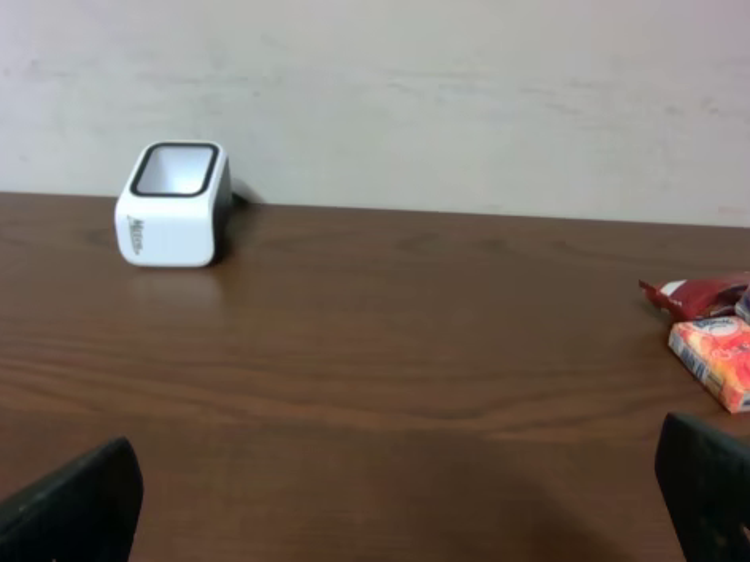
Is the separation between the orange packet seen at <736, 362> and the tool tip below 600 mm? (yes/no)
yes
